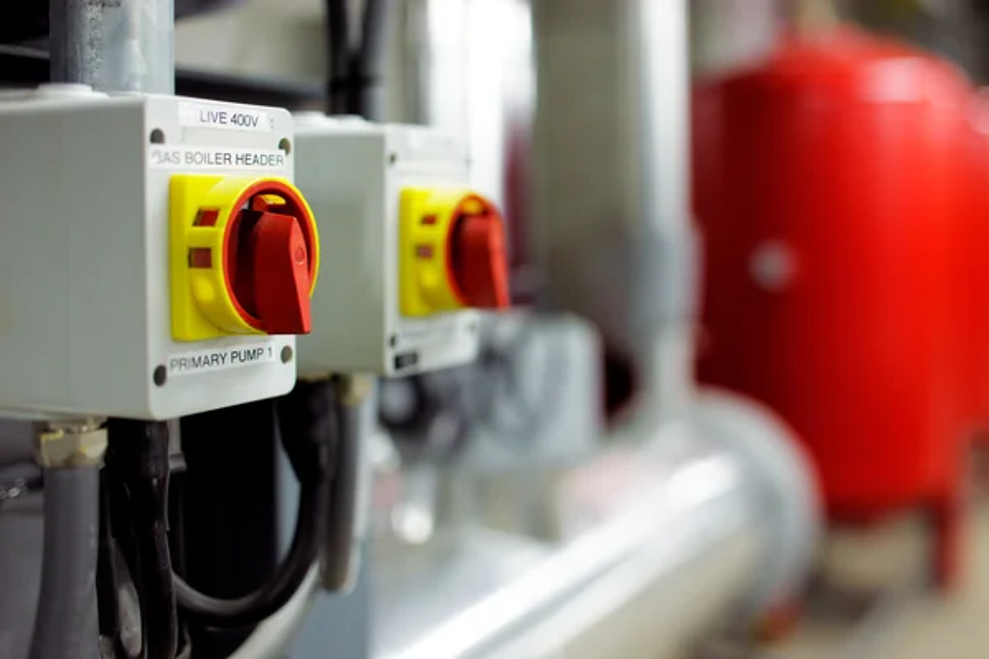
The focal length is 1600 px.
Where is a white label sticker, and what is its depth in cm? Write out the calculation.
Location: (216, 158)
Edges: (149, 157), (287, 160)
Apparent size = √((287 − 149)² + (160 − 157)²) = 138 px
Actual size ≈ 5.4 cm
Distance from the camera = focal length × actual size ÷ apparent size = 1600 × 5.4 ÷ 138 = 62.6 cm
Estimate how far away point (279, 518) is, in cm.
82.9
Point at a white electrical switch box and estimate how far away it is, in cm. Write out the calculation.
Location: (394, 249)
Edges: (374, 124), (417, 371)
Apparent size = √((417 − 374)² + (371 − 124)²) = 251 px
Actual size ≈ 12.1 cm
Distance from the camera = focal length × actual size ÷ apparent size = 1600 × 12.1 ÷ 251 = 77.1 cm
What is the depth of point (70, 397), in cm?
62.2
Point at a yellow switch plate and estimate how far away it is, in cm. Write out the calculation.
Location: (210, 244)
Edges: (198, 340), (223, 177)
Apparent size = √((223 − 198)² + (340 − 177)²) = 165 px
Actual size ≈ 6.3 cm
Distance from the camera = focal length × actual size ÷ apparent size = 1600 × 6.3 ÷ 165 = 61.1 cm
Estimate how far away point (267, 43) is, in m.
1.003
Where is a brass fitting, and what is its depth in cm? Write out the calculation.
Location: (70, 444)
Edges: (35, 447), (106, 439)
Apparent size = √((106 − 35)² + (447 − 439)²) = 71 px
Actual size ≈ 2.8 cm
Distance from the camera = focal length × actual size ÷ apparent size = 1600 × 2.8 ÷ 71 = 63.1 cm
